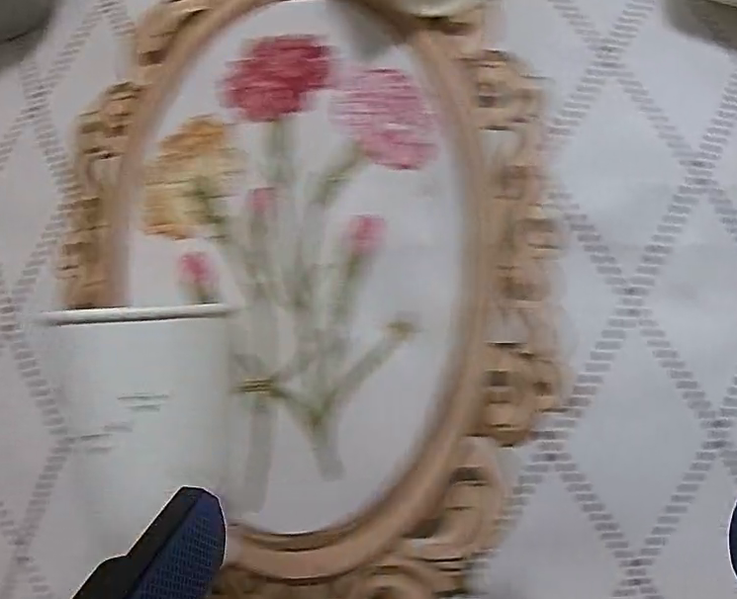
Find the distance between pixel column 592, row 325 and pixel column 677, row 403. I need it in m.
=> 0.05 m
Find the distance between pixel column 106, row 184 and pixel column 282, row 32. I need it in m.
=> 0.10 m
Find the distance between pixel column 600, row 429 and pixel column 560, row 318. I need it in m.
=> 0.05 m
How far off is pixel column 309, row 318 from whoever took this picture? I need it in m.
=> 0.23 m.
